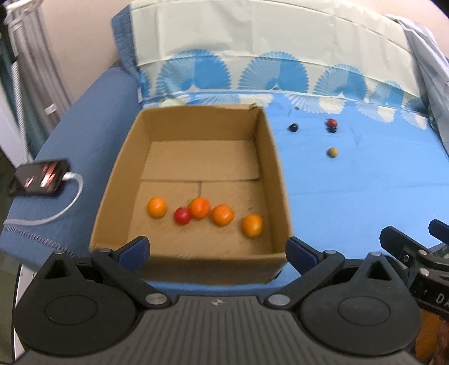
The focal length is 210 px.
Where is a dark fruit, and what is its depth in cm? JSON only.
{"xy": [181, 216], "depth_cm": 36.7}
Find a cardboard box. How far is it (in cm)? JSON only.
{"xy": [178, 154], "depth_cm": 49.3}
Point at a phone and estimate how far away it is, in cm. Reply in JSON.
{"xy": [41, 178], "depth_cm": 27.2}
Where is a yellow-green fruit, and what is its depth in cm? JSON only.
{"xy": [332, 152], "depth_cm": 50.7}
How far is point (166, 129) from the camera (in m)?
0.492
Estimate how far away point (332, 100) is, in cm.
67.8
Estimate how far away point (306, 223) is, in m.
0.406
